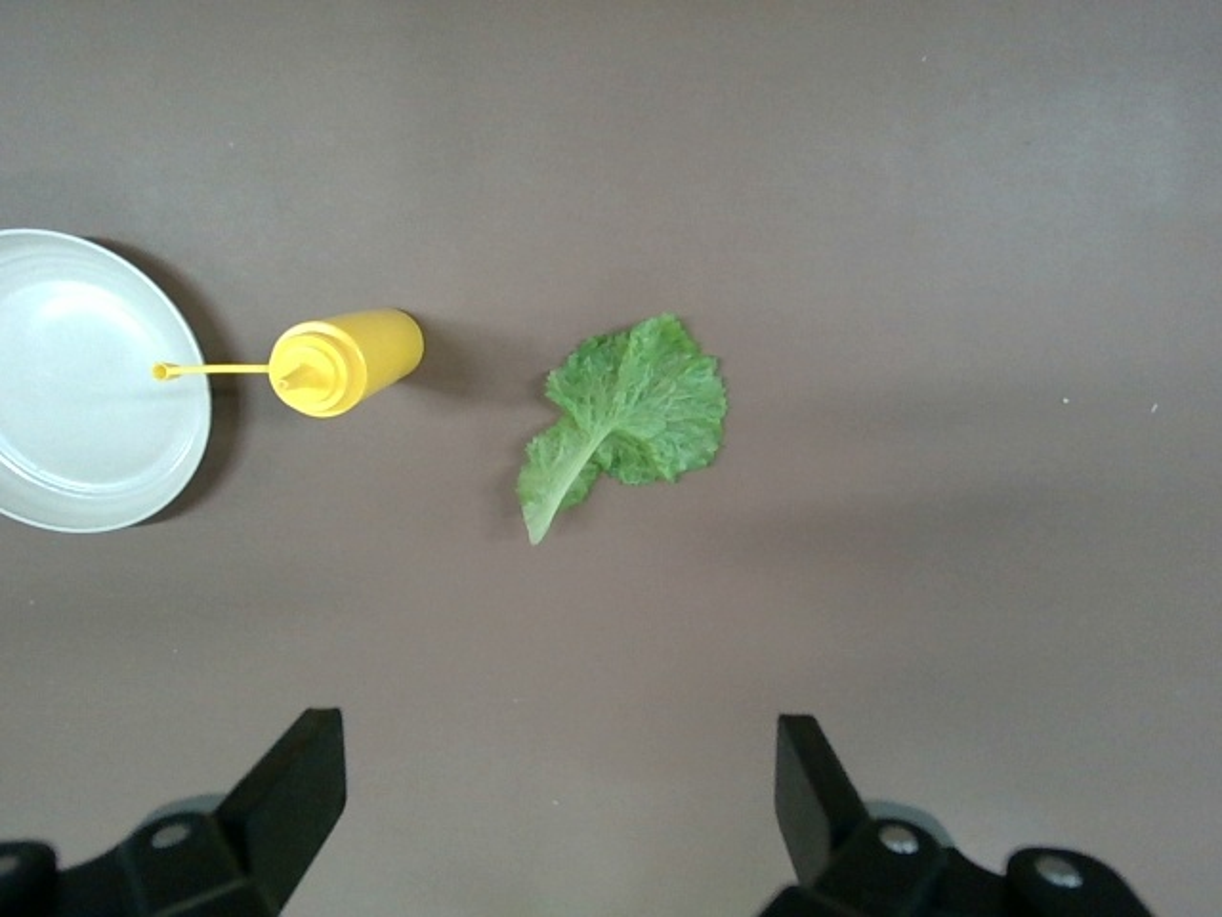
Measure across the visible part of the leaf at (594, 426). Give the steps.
True size ≈ 14.1 cm
Edge pixels: (528, 457), (717, 370)
Size in the image = √((717 − 528)² + (457 − 370)²) = 208 px
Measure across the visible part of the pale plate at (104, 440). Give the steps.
True size ≈ 18.9 cm
Edge pixels: (105, 251), (105, 530)
Size in the image = 530 − 251 = 279 px
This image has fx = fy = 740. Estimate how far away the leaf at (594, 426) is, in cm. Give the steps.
Distance = focal length × true size ÷ size in the image = 740 × 14.1 ÷ 208 = 50.2 cm
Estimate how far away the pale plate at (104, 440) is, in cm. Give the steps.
Distance = focal length × true size ÷ size in the image = 740 × 18.9 ÷ 279 = 50.1 cm
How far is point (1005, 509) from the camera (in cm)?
53.7
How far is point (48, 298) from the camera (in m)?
0.482
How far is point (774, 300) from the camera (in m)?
0.499
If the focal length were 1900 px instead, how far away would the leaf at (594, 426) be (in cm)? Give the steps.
Distance = focal length × true size ÷ size in the image = 1900 × 14.1 ÷ 208 = 128.8 cm
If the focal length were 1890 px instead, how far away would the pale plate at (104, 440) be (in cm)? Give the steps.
Distance = focal length × true size ÷ size in the image = 1890 × 18.9 ÷ 279 = 128.0 cm
